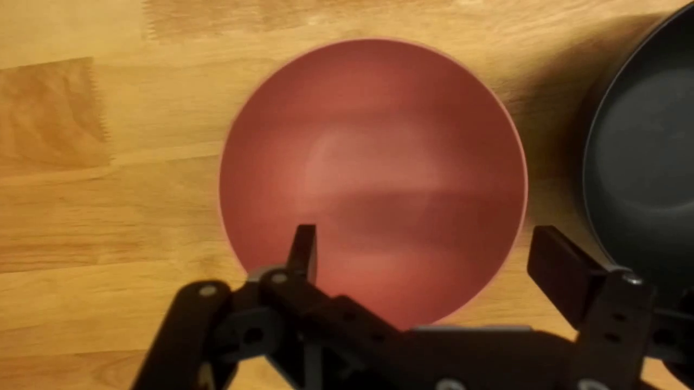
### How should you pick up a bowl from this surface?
Grip it gently by the rim with one finger inside and one outside, and keep it level as you lift.

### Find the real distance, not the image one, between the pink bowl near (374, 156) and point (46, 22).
247 mm

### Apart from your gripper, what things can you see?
A pink bowl, a black bowl and a wooden surface.

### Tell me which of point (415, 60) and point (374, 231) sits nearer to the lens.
point (415, 60)

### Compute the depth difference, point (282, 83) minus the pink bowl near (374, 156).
-59 mm

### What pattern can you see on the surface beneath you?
Wood grain with zigzag joints.

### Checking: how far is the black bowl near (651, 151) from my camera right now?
262 mm

